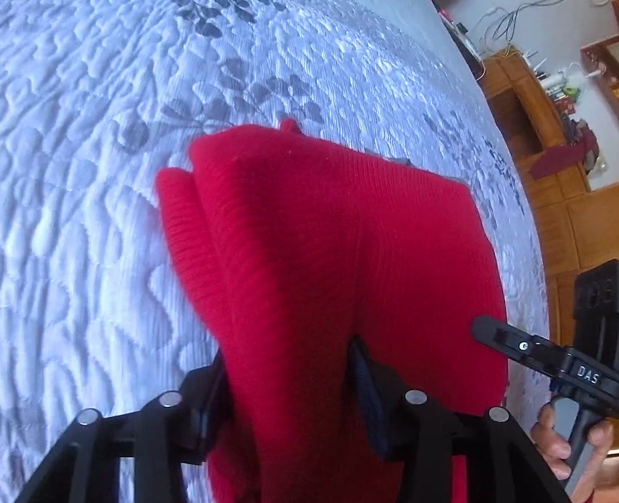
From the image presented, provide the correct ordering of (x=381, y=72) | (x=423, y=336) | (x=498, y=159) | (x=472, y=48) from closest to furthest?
1. (x=423, y=336)
2. (x=381, y=72)
3. (x=498, y=159)
4. (x=472, y=48)

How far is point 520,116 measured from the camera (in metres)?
1.397

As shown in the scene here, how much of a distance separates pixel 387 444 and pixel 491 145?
608 millimetres

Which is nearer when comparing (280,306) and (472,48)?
(280,306)

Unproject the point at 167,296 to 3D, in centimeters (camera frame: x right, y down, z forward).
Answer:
(-6.2, 1.9, 11.5)

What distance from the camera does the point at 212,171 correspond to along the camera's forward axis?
0.355ft

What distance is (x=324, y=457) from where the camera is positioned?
94 millimetres

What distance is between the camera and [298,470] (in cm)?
8.5

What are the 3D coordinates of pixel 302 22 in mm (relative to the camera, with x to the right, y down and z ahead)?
(-2, -262, 256)

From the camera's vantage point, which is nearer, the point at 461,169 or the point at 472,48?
the point at 461,169

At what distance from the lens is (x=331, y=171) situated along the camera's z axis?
154 mm

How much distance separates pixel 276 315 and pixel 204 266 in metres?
0.034

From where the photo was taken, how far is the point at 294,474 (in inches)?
3.30

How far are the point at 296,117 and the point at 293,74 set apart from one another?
5.5 centimetres

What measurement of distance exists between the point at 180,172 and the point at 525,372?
1.593 ft

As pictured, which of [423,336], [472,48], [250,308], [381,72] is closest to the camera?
[250,308]

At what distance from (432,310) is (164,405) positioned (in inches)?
5.57

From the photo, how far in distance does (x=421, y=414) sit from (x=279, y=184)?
0.327 ft

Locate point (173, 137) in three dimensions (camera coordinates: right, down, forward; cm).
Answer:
(-7.5, -6.5, 14.1)

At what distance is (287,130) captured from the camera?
184 mm

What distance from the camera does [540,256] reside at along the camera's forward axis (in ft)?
1.676

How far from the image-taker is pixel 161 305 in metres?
0.113

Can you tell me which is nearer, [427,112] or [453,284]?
[453,284]
